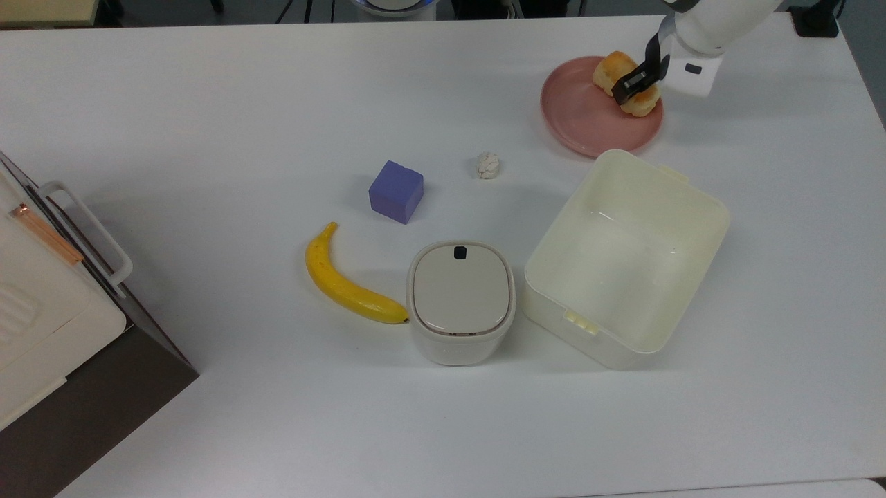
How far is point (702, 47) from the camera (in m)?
0.78
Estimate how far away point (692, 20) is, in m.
0.76
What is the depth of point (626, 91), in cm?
91.1
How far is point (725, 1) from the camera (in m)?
0.70
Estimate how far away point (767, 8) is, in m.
0.69
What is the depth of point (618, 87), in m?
0.93
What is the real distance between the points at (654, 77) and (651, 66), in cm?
4.3
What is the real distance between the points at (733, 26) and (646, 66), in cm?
17.4
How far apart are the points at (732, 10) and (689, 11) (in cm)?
6.2
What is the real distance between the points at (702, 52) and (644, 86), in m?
0.15
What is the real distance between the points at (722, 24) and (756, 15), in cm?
3.7
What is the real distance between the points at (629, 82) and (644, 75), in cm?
2.4
